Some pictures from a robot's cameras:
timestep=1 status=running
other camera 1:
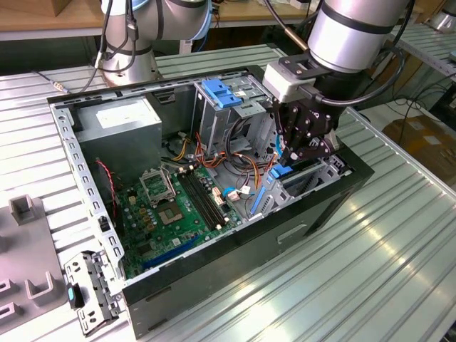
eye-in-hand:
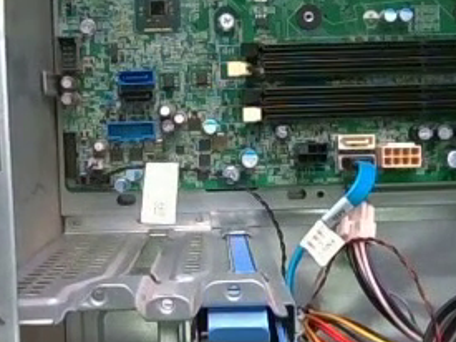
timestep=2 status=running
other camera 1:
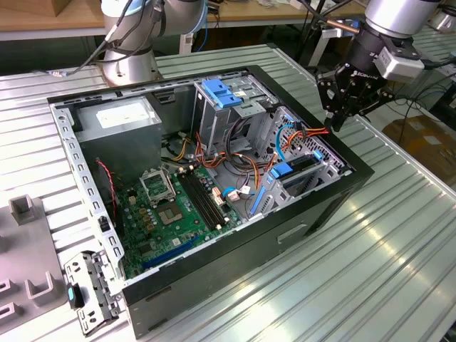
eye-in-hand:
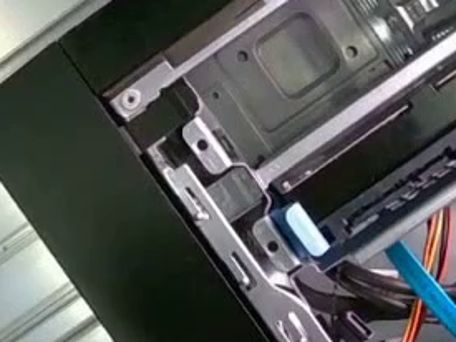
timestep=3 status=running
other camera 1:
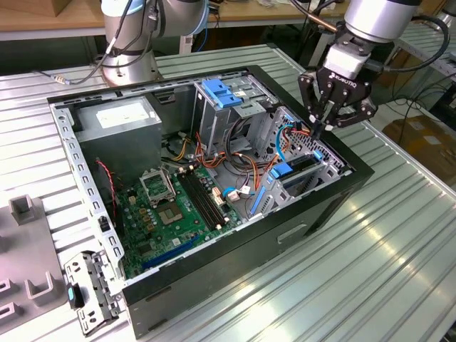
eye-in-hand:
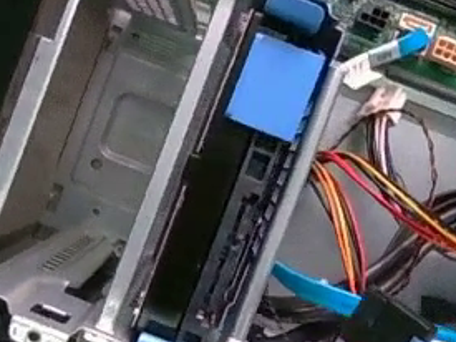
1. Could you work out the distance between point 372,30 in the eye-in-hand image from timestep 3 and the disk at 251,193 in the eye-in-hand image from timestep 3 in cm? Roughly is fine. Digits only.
16
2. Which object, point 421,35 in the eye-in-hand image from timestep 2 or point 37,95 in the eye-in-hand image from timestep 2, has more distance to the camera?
point 421,35 in the eye-in-hand image from timestep 2
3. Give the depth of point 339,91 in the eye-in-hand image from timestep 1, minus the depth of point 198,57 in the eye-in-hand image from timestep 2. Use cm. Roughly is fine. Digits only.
13
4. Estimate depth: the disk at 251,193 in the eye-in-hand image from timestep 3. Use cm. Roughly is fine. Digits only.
19
